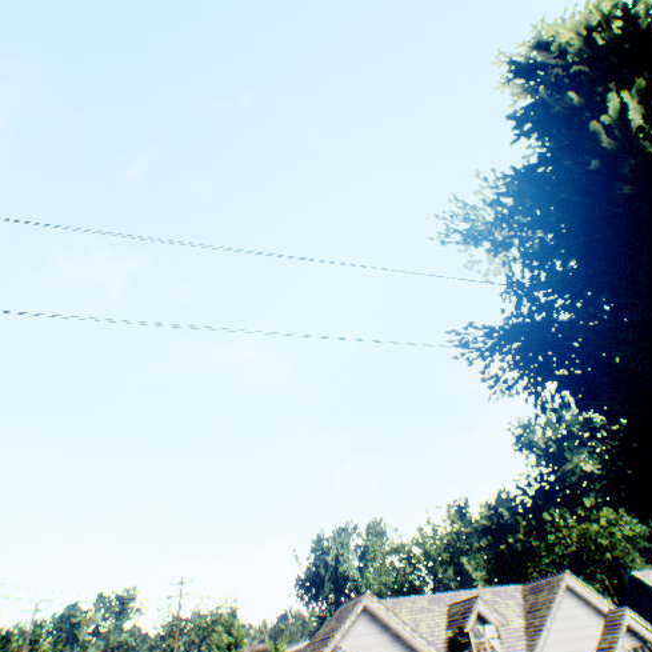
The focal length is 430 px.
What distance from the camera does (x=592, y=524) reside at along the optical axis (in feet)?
192

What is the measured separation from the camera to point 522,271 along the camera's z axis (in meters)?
9.12

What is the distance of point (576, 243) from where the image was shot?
3.68 m

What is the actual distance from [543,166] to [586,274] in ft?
5.19

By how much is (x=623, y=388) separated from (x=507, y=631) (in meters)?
30.6

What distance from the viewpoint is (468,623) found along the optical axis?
2796 centimetres

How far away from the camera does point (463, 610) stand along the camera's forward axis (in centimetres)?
2958

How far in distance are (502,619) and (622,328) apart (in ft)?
105

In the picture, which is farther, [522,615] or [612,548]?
[612,548]

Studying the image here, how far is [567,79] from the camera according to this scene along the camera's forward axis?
16.3 ft

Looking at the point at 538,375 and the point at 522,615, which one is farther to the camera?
the point at 522,615

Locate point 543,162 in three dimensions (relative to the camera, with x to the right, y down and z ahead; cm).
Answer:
(248, -190, 462)

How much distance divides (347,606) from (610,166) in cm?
3229

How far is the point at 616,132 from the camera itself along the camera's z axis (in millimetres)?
3113

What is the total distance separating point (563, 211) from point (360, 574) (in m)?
92.2

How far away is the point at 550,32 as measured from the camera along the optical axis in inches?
207

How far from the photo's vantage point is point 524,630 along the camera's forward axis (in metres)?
30.4

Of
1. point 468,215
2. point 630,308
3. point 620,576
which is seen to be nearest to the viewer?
point 630,308

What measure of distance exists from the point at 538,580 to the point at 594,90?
1521 inches

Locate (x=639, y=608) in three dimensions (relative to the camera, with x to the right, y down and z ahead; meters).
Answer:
(27.05, 23.94, 38.32)

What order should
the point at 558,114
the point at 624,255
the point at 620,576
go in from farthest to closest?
the point at 620,576, the point at 558,114, the point at 624,255

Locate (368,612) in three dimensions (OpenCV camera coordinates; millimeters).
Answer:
(2630, 16910, 27307)

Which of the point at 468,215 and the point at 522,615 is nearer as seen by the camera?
the point at 468,215
